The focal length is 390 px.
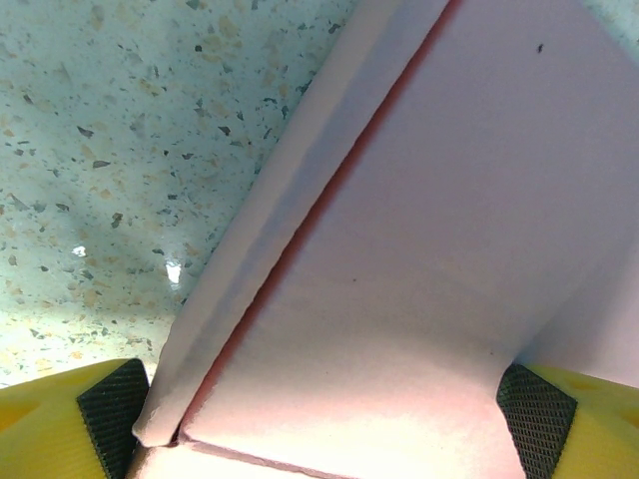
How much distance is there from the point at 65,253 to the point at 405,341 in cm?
8.7

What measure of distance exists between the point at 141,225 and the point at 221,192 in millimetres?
22

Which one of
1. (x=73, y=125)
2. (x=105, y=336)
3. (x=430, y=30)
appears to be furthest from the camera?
(x=105, y=336)

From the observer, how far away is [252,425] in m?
0.084

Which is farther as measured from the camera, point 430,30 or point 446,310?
point 446,310

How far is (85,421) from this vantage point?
2.81 inches

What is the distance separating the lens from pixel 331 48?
0.090 meters

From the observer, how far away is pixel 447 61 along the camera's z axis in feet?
0.223

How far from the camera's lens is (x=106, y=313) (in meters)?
0.107

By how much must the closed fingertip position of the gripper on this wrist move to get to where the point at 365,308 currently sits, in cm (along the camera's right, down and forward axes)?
(0.9, -1.9, -1.1)

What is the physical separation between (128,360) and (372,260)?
0.195 ft

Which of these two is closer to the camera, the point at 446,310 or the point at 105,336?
the point at 446,310

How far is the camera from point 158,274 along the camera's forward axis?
0.105m

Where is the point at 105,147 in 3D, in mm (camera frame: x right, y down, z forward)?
(-50, -21, 89)

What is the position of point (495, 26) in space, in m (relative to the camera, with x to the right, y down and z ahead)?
(0.031, -0.038, 0.068)

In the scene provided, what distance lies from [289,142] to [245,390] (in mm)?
54

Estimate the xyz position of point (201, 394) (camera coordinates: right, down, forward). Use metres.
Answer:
(-0.024, 0.031, 0.078)

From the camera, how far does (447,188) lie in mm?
77

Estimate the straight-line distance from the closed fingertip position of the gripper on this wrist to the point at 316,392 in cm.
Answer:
0.7

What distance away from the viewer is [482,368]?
0.321ft

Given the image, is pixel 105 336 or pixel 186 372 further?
pixel 105 336

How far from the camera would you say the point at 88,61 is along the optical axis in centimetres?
8.2

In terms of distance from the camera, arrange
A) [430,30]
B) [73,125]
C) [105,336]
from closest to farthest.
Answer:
1. [430,30]
2. [73,125]
3. [105,336]

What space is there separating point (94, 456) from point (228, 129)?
0.243 ft

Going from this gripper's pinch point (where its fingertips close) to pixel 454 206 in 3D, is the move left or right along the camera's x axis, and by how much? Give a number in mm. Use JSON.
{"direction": "right", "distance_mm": 26}
